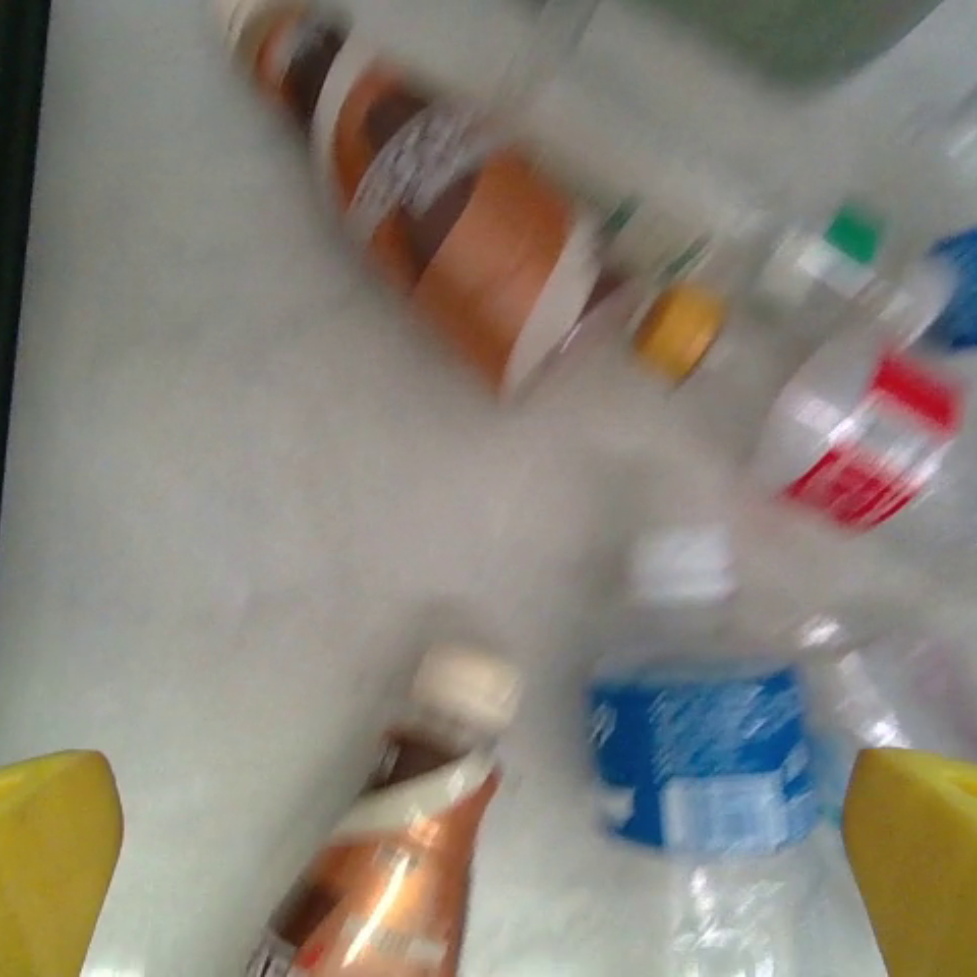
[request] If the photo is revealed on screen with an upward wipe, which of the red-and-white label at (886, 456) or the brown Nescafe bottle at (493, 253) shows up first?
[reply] the red-and-white label
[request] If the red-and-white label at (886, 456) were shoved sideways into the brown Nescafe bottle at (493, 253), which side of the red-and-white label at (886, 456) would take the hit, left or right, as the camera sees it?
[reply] left
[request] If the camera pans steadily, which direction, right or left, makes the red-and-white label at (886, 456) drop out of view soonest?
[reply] left
